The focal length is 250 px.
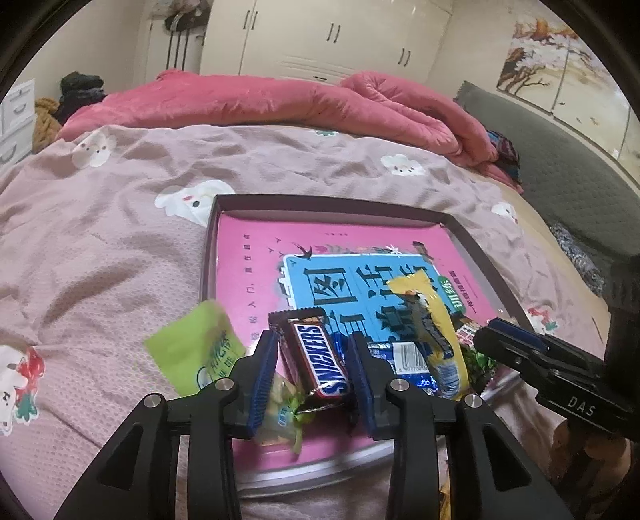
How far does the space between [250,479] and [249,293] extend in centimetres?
12.9

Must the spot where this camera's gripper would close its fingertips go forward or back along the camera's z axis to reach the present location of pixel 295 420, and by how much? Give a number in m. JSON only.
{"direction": "back", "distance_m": 0.020}

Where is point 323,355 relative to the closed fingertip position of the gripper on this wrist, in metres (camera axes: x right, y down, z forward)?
(0.005, 0.011, 0.003)

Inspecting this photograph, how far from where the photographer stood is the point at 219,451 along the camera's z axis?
0.158ft

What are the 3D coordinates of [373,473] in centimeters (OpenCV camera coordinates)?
(3.5, 11.9, 10.9)

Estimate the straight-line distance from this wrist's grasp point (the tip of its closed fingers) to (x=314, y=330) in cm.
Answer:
2.0

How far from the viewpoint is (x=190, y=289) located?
16.3 centimetres

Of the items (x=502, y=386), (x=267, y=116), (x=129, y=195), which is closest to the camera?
(x=502, y=386)

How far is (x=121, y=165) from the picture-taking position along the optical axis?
0.817 feet

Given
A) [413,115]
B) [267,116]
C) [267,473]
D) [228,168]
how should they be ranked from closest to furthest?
[267,473]
[228,168]
[267,116]
[413,115]

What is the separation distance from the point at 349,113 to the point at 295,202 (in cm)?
51.4

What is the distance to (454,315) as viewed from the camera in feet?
0.63

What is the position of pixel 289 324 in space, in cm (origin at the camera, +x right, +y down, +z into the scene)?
(-1.6, 3.2, 15.6)

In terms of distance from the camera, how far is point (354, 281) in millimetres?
215

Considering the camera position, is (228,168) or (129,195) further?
(228,168)

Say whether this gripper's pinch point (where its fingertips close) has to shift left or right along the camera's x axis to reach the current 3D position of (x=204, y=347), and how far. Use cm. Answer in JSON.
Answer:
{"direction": "left", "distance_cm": 4.7}

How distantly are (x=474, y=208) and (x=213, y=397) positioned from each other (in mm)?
503

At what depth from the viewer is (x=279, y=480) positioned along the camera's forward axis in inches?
3.67

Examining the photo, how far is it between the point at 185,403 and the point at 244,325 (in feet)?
0.31

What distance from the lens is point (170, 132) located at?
0.992ft

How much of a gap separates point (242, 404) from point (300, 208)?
20.8 centimetres

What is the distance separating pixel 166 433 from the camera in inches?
2.15

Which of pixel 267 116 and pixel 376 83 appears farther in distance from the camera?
pixel 376 83

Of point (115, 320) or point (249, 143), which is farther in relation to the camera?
point (249, 143)

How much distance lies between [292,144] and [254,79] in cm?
41.6

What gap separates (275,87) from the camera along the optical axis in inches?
19.75

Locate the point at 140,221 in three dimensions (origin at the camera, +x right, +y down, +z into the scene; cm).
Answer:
(-16.7, -5.1, 19.0)
